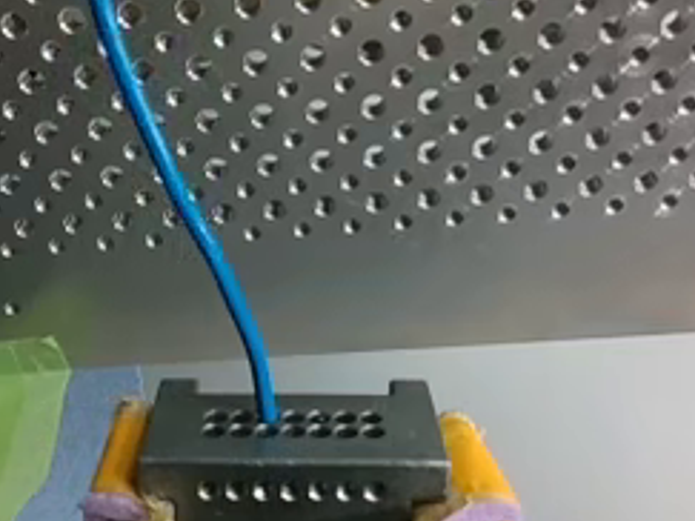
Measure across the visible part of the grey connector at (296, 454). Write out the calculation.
True size ≈ 4.1 cm
Endpoints: (138, 453), (447, 456)
Size in the image = √((447 - 138)² + (456 - 453)²) = 309 px
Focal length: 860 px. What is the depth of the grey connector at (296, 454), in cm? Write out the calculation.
Depth = focal length × true size / size in the image = 860 × 4.1 / 309 = 11.4 cm
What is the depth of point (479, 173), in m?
0.323
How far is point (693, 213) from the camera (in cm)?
33.1
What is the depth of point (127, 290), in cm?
36.3
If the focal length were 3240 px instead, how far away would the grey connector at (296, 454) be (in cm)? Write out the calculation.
Depth = focal length × true size / size in the image = 3240 × 4.1 / 309 = 43.0 cm
